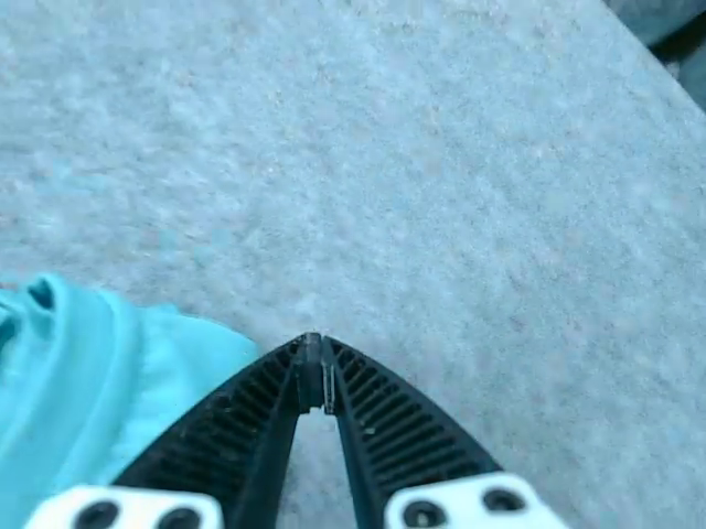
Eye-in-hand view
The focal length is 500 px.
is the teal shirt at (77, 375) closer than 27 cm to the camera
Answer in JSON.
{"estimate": true}
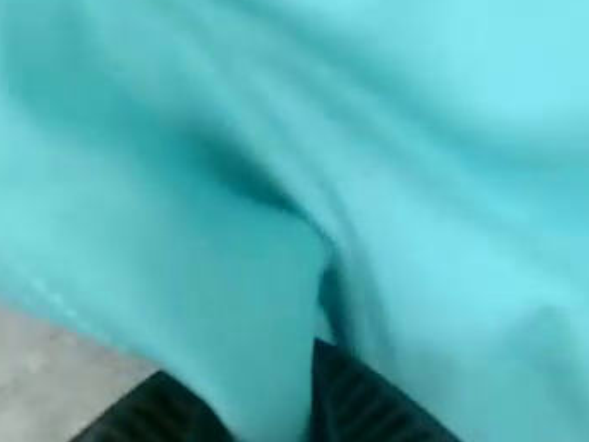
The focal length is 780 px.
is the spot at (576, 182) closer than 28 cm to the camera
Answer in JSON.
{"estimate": true}
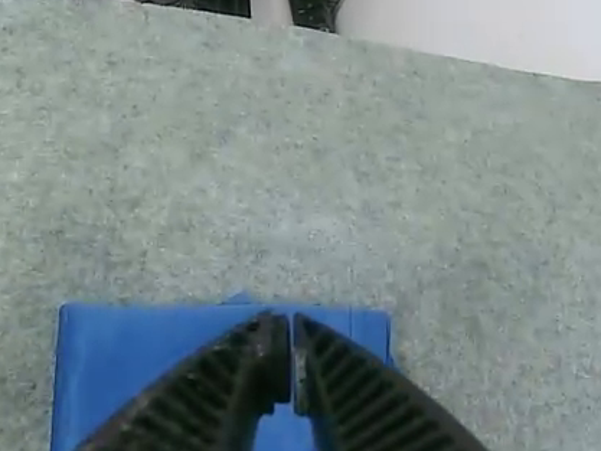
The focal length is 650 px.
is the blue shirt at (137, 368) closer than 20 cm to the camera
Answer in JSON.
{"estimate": false}
